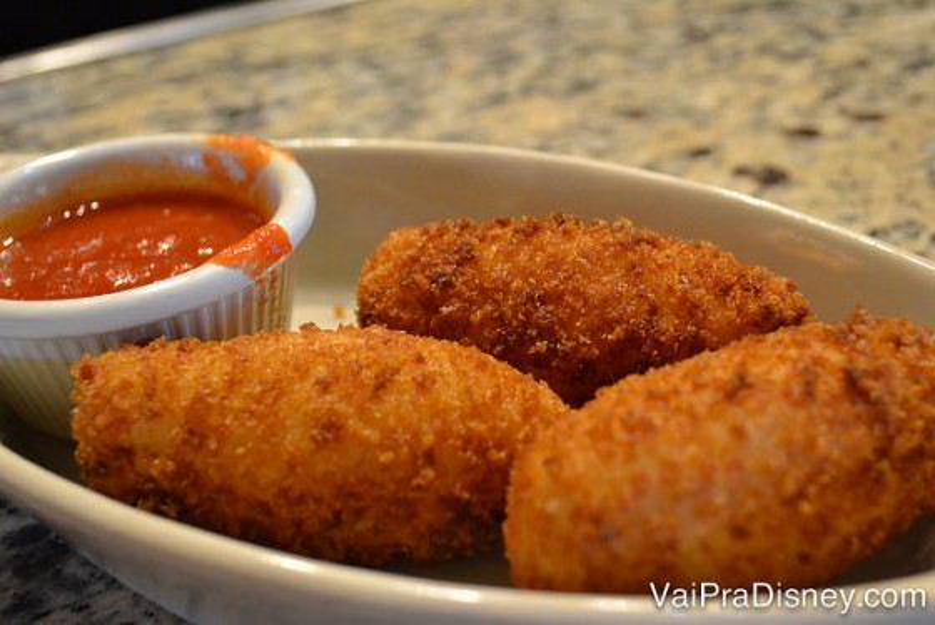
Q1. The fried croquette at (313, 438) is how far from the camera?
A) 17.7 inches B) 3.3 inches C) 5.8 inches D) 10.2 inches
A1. D

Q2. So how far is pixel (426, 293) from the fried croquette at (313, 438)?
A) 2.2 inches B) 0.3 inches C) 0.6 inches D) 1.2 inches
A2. A

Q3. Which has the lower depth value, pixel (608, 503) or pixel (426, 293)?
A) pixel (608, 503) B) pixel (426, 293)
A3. A

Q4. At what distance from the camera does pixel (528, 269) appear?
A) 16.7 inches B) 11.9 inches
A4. B

